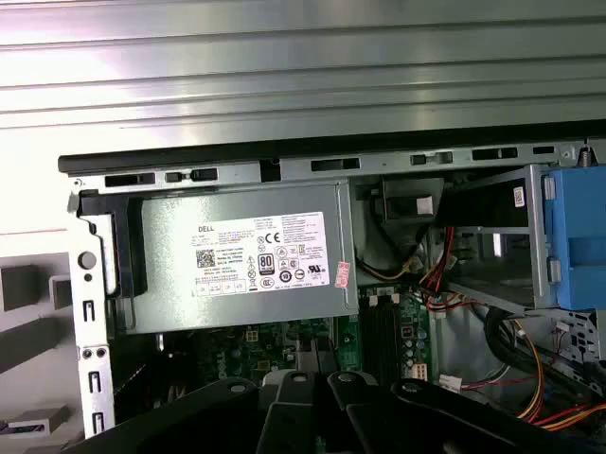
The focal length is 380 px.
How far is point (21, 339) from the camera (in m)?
0.32
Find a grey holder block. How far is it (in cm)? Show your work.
Position in the image: (20, 288)
Opposite edges: (18, 266), (21, 306)
Apparent size = sqrt((21 - 18)^2 + (306 - 266)^2) = 40 px
Actual size: about 3.6 cm
Depth = focal length * actual size / apparent size = 380 * 3.6 / 40 = 34.2 cm
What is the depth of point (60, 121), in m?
0.36
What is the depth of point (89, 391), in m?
0.20
